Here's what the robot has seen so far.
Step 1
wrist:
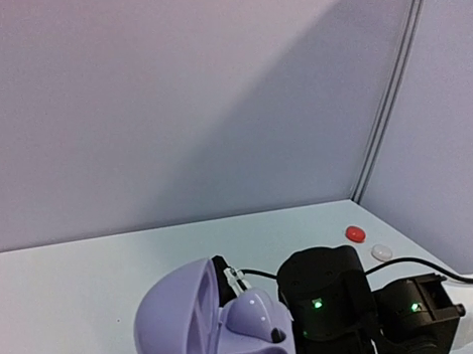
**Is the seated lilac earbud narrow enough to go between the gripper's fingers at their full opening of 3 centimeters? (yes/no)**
Yes

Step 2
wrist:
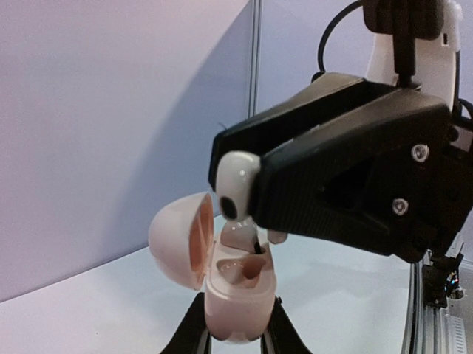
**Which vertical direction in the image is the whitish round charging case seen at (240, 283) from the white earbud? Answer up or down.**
Down

